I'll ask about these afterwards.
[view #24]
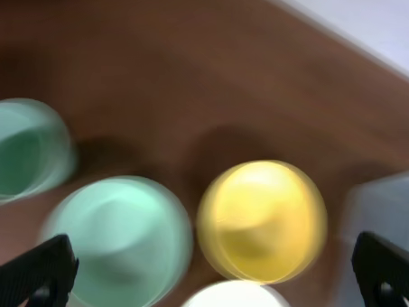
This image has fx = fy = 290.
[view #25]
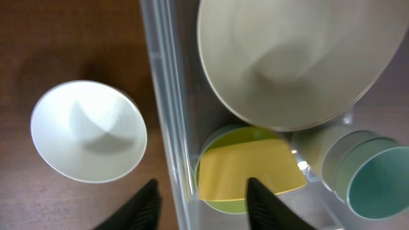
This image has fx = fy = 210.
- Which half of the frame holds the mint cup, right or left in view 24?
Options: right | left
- left
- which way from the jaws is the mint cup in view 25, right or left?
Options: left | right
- right
